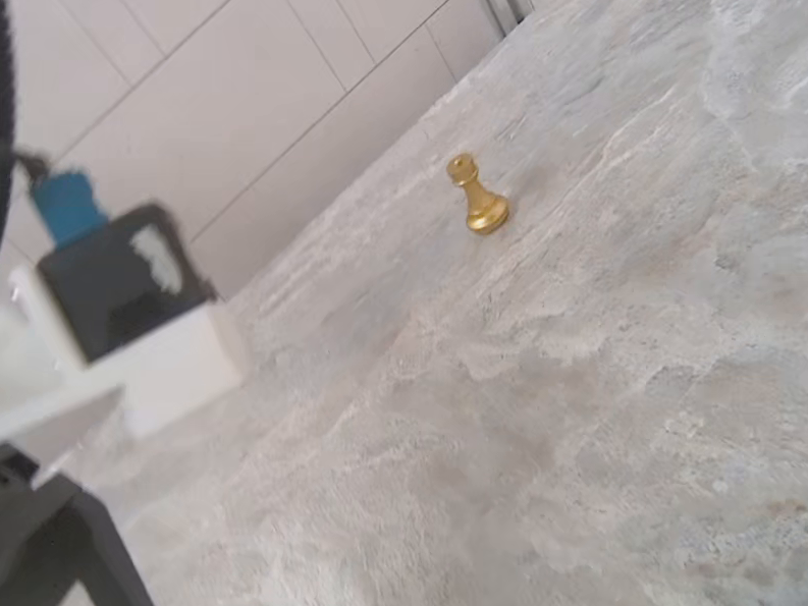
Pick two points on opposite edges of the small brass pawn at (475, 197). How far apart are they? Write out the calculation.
Real size ≈ 5.2 cm
Edge pixels: (448, 162), (499, 227)
Size in the image = √((499 - 448)² + (227 - 162)²) = 83 px
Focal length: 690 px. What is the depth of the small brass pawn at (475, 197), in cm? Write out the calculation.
Distance = focal length × real size / size in the image = 690 × 5.2 / 83 = 43.2 cm
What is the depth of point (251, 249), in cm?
68.8
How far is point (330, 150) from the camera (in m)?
0.689
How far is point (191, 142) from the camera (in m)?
0.639
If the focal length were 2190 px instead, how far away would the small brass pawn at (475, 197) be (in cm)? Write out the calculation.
Distance = focal length × real size / size in the image = 2190 × 5.2 / 83 = 137.2 cm
